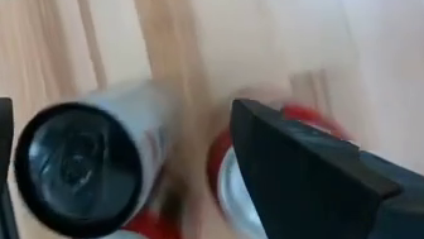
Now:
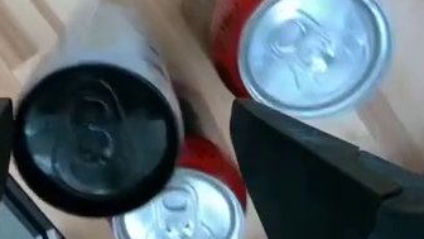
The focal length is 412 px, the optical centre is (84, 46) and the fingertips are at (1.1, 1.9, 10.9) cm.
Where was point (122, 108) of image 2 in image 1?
[107, 154]
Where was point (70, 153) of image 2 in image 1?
[54, 171]
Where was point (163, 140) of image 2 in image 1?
[129, 195]
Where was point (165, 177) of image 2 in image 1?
[119, 222]
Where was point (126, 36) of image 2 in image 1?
[145, 112]
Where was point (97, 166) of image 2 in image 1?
[71, 189]
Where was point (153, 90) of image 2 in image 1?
[136, 150]
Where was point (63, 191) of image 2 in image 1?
[39, 196]
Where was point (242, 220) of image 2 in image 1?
out of view
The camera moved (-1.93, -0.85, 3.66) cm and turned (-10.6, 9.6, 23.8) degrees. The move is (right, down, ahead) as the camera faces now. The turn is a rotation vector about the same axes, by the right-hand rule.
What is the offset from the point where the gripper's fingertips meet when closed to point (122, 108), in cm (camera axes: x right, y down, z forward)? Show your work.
Same point in image 1: (107, 154)
Lens distortion: small
With the camera's turn undone = (107, 154) rotated by (10.6, -9.6, -23.8) degrees = (65, 73)
Disparity in x = 65 - 122 = -57 px
Pixels from centre = 65 - 84 = -19 px
Depth = (focal length * move right - pixels from centre * move ahead) / disparity = (412 * (-1.93) - (-19) * 3.66) / (-57) = (-795.16 - (-69.54)) / (-57) = -725.62 / (-57) = 12.7 cm
Right of the camera = (x - centre x) * depth / focal length = (122 - 84) * 12.7 / 412 = 1.2 cm
Down from the camera = (y - centre y) * depth / focal length = (108 - 46) * 12.7 / 412 = 1.9 cm
Offset = (right, down, depth) - fingertips = (1.2, 1.9, 12.7) - (1.1, 1.9, 10.9) = (0.1, 0.0, 1.8) cm
If I closed now, would that point be between the fingertips? no
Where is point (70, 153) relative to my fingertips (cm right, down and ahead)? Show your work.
Same point in image 1: (54, 171)
Lens distortion: small
With the camera's turn undone = (54, 171) rotated by (10.6, -9.6, -23.8) degrees = (25, 110)
Disparity in x = 25 - 70 = -45 px
Pixels from centre = 25 - 84 = -59 px
Depth = (focal length * move right - pixels from centre * move ahead) / disparity = (412 * (-1.93) - (-59) * 3.66) / (-45) = (-795.16 - (-215.94)) / (-45) = -579.22 / (-45) = 12.9 cm
Right of the camera = (x - centre x) * depth / focal length = (70 - 84) * 12.9 / 412 = -0.4 cm
Down from the camera = (y - centre y) * depth / focal length = (153 - 46) * 12.9 / 412 = 3.4 cm
Offset = (right, down, depth) - fingertips = (-0.4, 3.4, 12.9) - (1.1, 1.9, 10.9) = (-1.5, 1.5, 2.0) cm
If I closed now, would that point be between the fingertips? no
